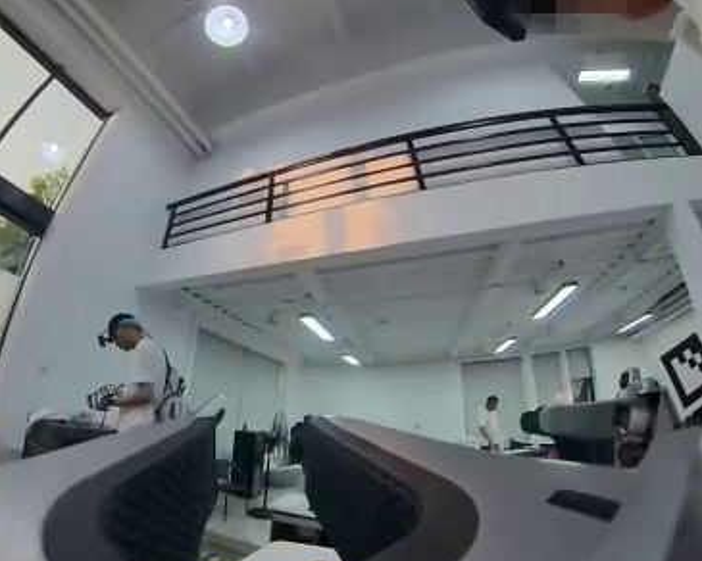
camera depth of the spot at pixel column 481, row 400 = 5.7 metres.
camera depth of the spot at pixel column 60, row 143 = 2.0 metres.
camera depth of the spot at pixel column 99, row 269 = 2.2 metres.
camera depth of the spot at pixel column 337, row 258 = 2.4 metres.
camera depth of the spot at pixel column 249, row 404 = 4.7 metres.
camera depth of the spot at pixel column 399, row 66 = 3.3 metres.
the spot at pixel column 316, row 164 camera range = 3.0 metres.
